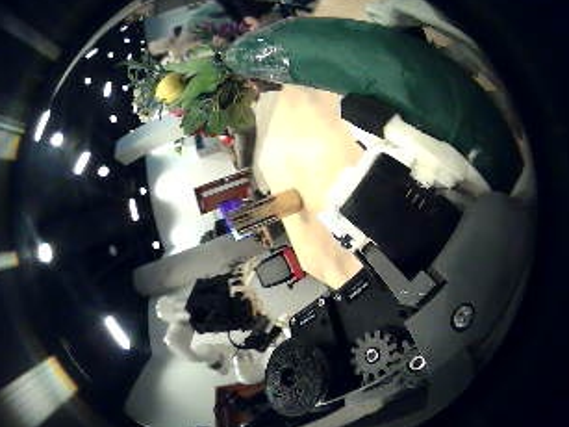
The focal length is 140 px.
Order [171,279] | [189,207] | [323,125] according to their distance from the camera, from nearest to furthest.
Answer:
[323,125], [171,279], [189,207]

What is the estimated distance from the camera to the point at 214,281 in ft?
1.057

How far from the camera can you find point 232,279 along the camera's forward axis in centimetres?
29.6

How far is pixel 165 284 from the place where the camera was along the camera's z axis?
178.1 cm

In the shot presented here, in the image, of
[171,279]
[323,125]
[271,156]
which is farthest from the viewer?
[171,279]

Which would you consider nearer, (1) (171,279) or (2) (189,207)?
(1) (171,279)

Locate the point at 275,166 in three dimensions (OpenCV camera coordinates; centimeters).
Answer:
(-4.7, -24.0, 68.8)

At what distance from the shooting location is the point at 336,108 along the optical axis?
24.6cm

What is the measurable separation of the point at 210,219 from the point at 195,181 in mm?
1275

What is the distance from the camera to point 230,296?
0.269 metres

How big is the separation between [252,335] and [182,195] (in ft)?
14.561

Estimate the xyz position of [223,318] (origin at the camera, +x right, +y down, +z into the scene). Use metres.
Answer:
(-0.129, 0.225, 0.241)

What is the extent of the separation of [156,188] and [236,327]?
488.7 cm

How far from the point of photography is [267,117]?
201.2cm

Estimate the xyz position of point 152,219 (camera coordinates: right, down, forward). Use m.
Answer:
(-3.815, 0.226, 3.086)

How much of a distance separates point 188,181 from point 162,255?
2.350 meters

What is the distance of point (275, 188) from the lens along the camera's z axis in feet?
2.645

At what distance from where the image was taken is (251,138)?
2.768m

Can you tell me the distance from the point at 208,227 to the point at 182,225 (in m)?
0.780

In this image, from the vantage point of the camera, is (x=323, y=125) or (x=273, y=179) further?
(x=273, y=179)

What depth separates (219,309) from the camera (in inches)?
9.73

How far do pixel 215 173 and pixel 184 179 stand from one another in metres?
0.995

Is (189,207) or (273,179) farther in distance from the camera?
(189,207)
